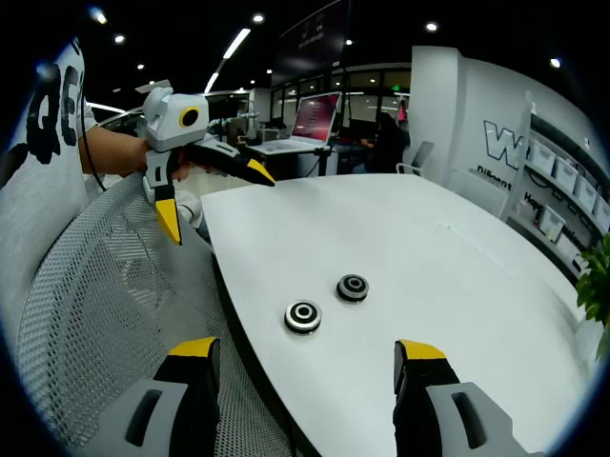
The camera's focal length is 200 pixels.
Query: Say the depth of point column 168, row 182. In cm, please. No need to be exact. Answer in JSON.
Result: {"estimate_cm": 17}
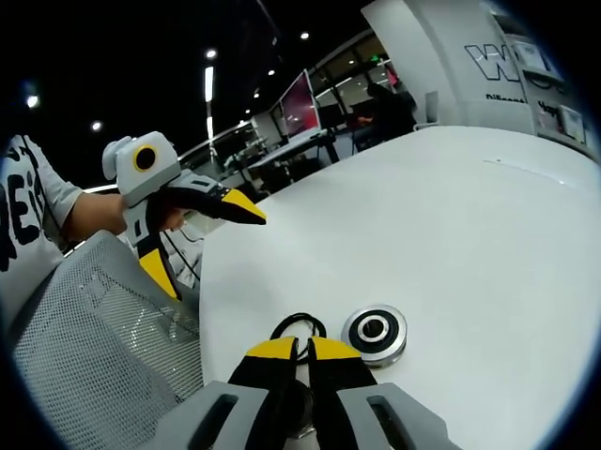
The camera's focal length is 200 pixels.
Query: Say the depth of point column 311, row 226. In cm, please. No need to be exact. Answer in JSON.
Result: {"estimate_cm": 30}
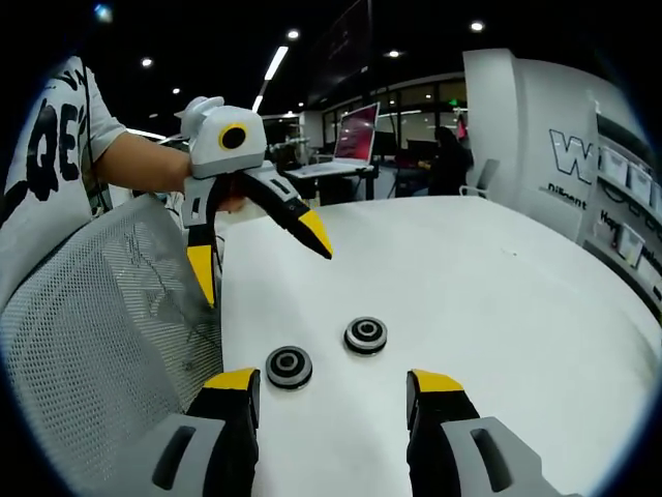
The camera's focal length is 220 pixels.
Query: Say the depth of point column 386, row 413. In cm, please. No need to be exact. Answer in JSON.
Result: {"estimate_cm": 15}
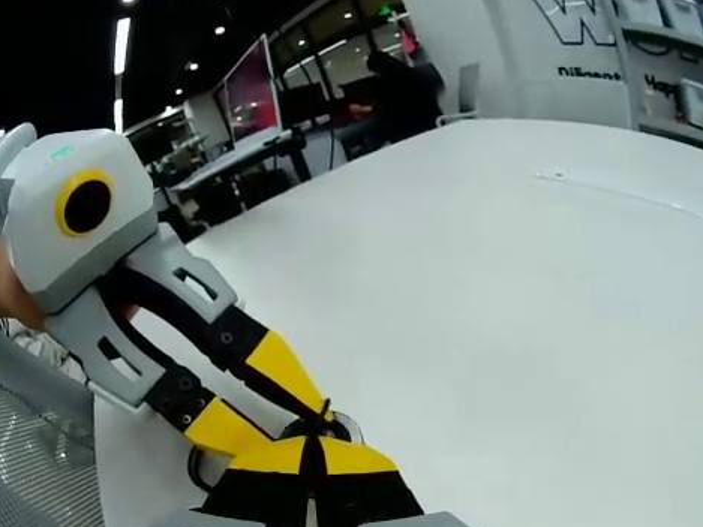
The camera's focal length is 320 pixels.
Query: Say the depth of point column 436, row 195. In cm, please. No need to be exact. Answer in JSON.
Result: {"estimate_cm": 40}
